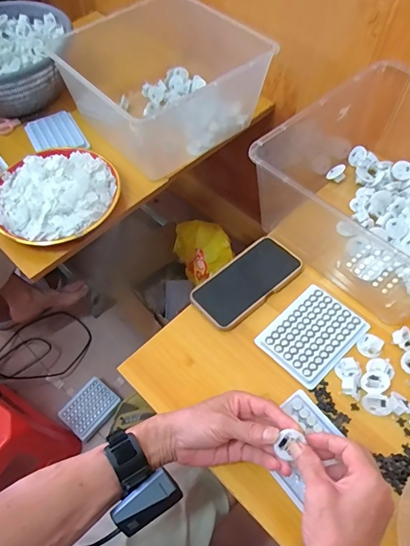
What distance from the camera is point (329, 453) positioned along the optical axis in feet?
1.26

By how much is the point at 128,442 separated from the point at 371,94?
0.61 m

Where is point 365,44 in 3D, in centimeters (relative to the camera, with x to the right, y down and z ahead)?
(22.9, -32.4, 60.8)

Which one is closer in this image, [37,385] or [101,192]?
[101,192]

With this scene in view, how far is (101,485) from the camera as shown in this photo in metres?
0.38

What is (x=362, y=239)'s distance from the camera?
58.7cm

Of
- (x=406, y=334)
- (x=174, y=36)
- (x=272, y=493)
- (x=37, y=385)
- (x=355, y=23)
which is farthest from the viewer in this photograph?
(x=37, y=385)

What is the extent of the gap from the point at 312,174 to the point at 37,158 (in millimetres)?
453

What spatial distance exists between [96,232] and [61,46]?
1.070 ft

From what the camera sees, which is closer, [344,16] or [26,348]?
[344,16]

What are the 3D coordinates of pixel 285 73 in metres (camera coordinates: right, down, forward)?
(0.139, -0.348, 0.732)

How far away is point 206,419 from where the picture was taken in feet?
1.32

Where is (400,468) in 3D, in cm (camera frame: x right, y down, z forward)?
(22.0, 22.2, 43.6)

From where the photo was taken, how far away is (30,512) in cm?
33.4

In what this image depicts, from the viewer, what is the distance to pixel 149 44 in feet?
2.55

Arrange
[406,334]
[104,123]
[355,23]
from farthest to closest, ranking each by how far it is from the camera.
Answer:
1. [104,123]
2. [355,23]
3. [406,334]

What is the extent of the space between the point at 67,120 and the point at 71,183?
0.19 m

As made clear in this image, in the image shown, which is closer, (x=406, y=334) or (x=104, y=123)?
(x=406, y=334)

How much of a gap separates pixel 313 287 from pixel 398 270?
0.386 ft

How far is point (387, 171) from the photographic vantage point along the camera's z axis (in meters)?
0.65

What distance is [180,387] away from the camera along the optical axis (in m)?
0.49

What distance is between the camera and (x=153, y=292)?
103.5cm

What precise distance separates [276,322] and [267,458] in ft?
0.61
